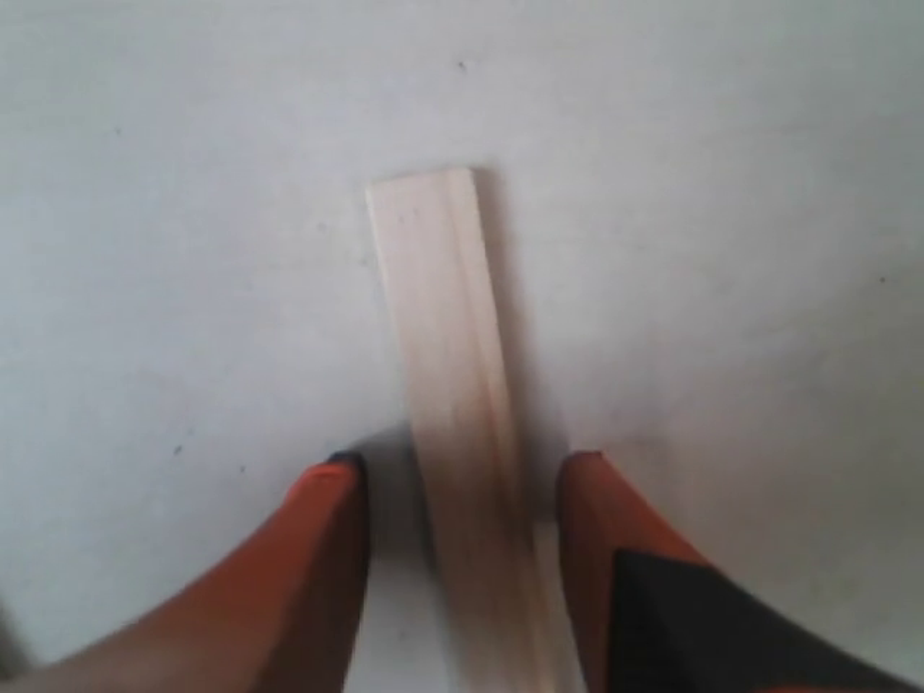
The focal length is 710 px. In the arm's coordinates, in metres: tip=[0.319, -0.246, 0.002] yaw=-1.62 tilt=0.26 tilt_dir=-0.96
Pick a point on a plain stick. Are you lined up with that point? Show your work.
Plain stick: at (449, 391)
Where the gripper would land: (469, 503)
Error right in the image ≈ -0.003 m
Error up in the image ≈ 0.019 m
Image right, in the arm's axes = (cos(yaw), sin(yaw)) = (cos(-1.62), sin(-1.62)) = (-0.049, -0.999)
Image up, in the arm's axes = (-sin(yaw), cos(yaw)) = (0.999, -0.049)
Move = error right × image right + error up × image up = -0.003 × (-0.049, -0.999) + 0.019 × (0.999, -0.049) = (0.019, 0.002) m
New position = tip + move = (0.319, -0.246) + (0.019, 0.002) = (0.338, -0.244) m
Length of the move = √(0.019² + 0.002²) = 0.019 m
Lined up (within 0.02 m)? 0.019 < 0.02, so yes
